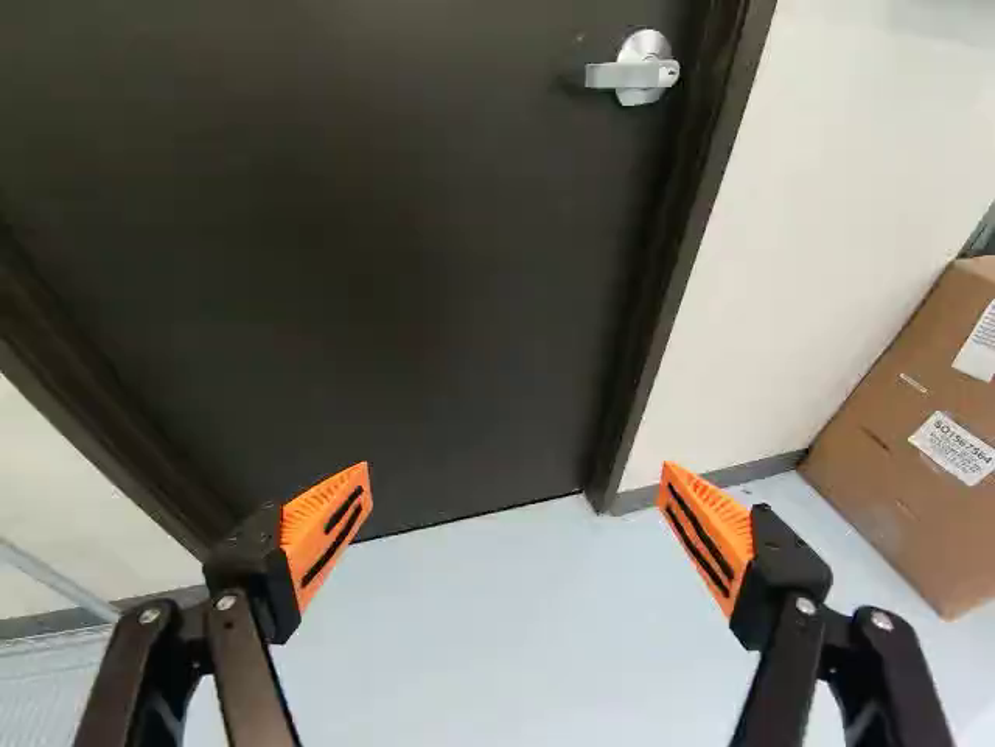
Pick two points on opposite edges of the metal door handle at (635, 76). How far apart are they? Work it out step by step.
True size ≈ 7.3 cm
Endpoints: (619, 52), (652, 102)
Size in pixels = √((652 - 619)² + (102 - 52)²) = 60 px
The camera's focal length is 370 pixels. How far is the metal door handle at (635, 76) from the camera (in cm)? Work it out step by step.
Distance = focal length × true size / size in pixels = 370 × 7.3 / 60 = 45.0 cm
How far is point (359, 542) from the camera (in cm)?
96.6
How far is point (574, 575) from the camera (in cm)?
90.0
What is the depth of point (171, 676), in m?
0.100
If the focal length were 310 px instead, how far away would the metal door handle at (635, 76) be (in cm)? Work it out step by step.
Distance = focal length × true size / size in pixels = 310 × 7.3 / 60 = 37.7 cm
